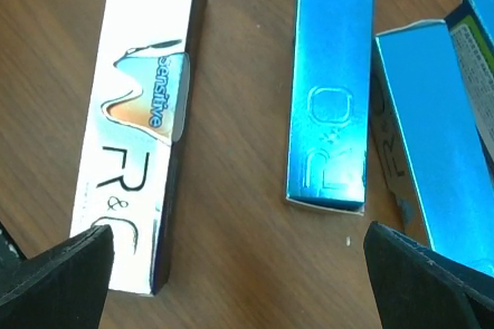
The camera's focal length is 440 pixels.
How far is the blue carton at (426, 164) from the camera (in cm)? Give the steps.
True size ~ 5.3 cm
Edges: (386, 176), (482, 149)
Size in pixels = sqrt((482 - 386)**2 + (176 - 149)**2) = 100 px
Depth = focal length * true size / size in pixels = 440 * 5.3 / 100 = 23.3 cm
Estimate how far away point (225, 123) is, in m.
0.274
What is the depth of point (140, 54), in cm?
23.6
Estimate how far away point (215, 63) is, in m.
0.276
